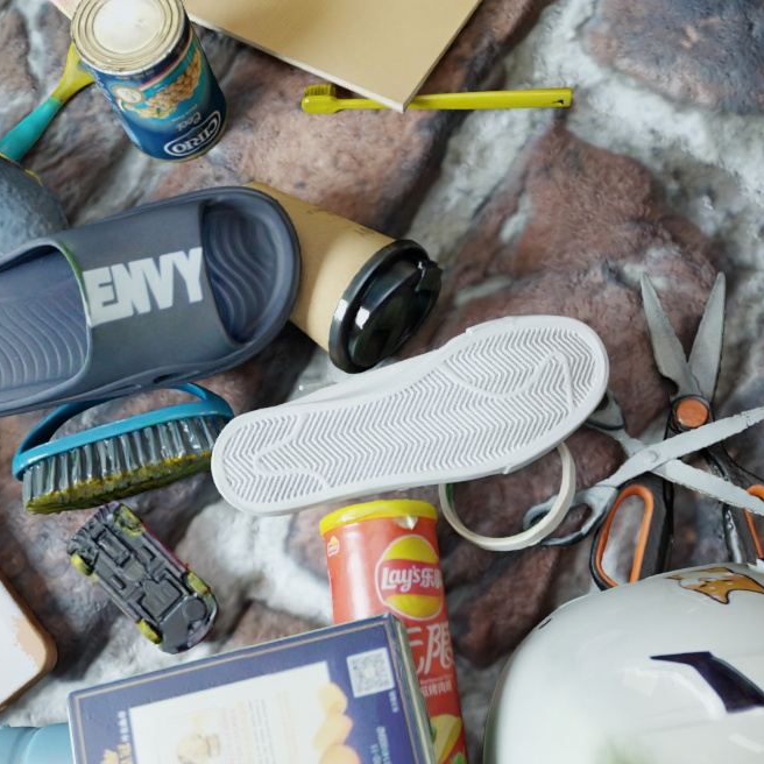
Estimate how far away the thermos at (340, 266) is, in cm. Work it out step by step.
Opposite edges: (247, 185), (428, 256)
Physical size across the view ≈ 12.5 cm
Size in pixels = sqrt((428 - 247)^2 + (256 - 185)^2) = 194 px
Focal length ≈ 1070 px
Depth = focal length * physical size / size in pixels = 1070 * 12.5 / 194 = 68.9 cm
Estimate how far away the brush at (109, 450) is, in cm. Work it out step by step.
Opposite edges: (14, 456), (232, 418)
Physical size across the view ≈ 14.1 cm
Size in pixels = sqrt((232 - 14)^2 + (456 - 418)^2) = 221 px
Depth = focal length * physical size / size in pixels = 1070 * 14.1 / 221 = 68.3 cm
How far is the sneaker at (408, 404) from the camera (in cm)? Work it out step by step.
Opposite edges: (222, 497), (606, 349)
Physical size across the view ≈ 25.1 cm
Size in pixels = sqrt((606 - 222)^2 + (497 - 349)^2) = 412 px
Depth = focal length * physical size / size in pixels = 1070 * 25.1 / 412 = 65.2 cm
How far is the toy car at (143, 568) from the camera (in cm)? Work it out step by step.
Opposite edges: (86, 522), (204, 638)
Physical size across the view ≈ 10.3 cm
Size in pixels = sqrt((204 - 86)^2 + (638 - 522)^2) = 165 px
Depth = focal length * physical size / size in pixels = 1070 * 10.3 / 165 = 66.8 cm
